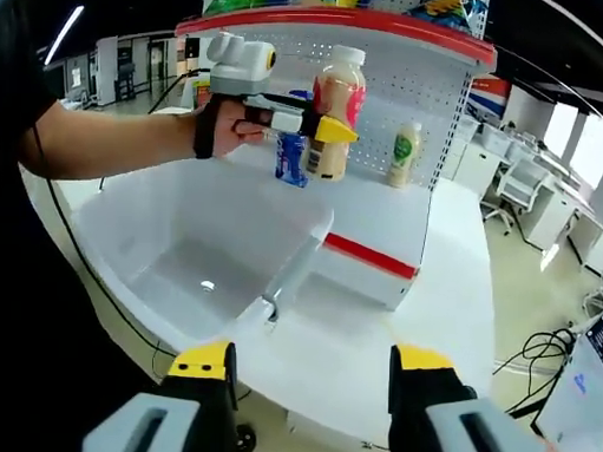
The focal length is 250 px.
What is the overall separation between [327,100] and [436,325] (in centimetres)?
50.7

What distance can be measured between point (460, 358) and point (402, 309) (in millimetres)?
183

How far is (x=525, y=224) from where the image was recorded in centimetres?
202.6

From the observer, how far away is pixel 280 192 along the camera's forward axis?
430 mm

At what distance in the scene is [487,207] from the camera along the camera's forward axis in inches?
91.96

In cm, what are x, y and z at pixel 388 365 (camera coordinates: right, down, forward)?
(16.4, 26.8, 40.2)

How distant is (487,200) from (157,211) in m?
3.168

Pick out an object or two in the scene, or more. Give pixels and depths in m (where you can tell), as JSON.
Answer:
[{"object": "counter shelf", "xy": [399, 220], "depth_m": 0.490}, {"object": "shopping basket", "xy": [139, 226], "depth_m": 0.472}, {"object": "blue water bottle", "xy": [292, 155]}]

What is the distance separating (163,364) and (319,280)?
1005 mm

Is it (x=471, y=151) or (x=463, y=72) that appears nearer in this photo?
(x=463, y=72)

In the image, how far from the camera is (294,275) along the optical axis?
26.9 cm

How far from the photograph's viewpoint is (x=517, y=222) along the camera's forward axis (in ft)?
7.300

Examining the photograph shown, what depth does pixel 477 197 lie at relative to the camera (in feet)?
3.243

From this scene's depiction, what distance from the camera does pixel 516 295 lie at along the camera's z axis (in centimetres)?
143.8

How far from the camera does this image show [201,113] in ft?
0.842

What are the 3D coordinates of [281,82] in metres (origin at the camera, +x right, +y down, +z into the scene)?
(-0.069, -0.454, 0.690)

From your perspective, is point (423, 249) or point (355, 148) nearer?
point (423, 249)
